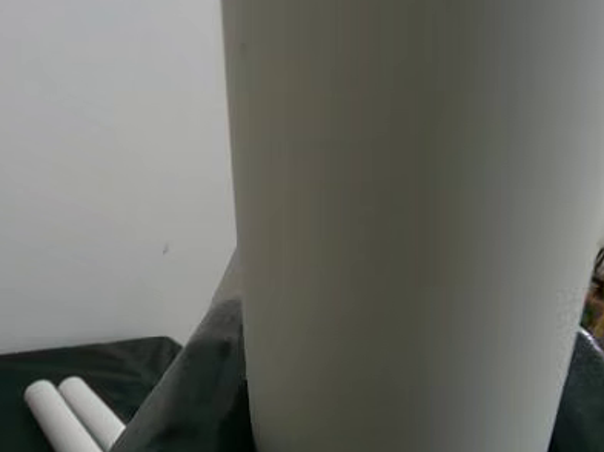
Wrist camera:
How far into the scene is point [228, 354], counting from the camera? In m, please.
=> 0.07 m.
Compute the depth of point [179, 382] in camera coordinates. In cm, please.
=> 7 cm.
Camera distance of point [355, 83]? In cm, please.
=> 5 cm.
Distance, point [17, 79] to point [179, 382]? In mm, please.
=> 504 mm.
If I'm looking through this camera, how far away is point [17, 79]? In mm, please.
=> 506 mm.
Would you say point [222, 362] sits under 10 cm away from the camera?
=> Yes.
